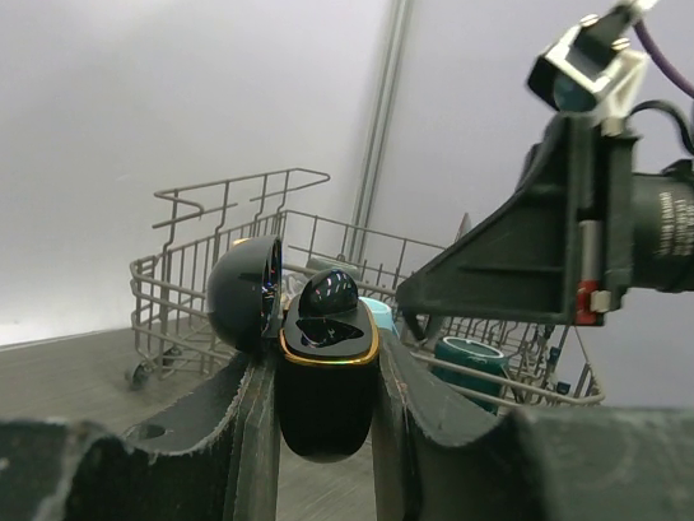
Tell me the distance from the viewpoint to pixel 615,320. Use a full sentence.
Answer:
The camera sees pixel 615,320 at a depth of 30.7 inches.
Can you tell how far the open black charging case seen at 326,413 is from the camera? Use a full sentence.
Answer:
The z-distance from the camera to the open black charging case seen at 326,413 is 4.7 inches.
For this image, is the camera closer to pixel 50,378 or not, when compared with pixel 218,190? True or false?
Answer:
True.
